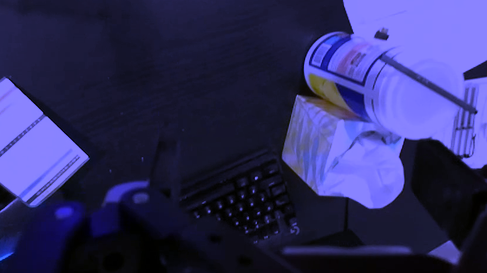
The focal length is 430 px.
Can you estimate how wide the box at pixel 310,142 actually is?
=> Around 11.0 cm, I'd say.
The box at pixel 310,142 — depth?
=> Roughly 62.9 cm.
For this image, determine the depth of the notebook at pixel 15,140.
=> It's roughly 56.3 cm from the lens.
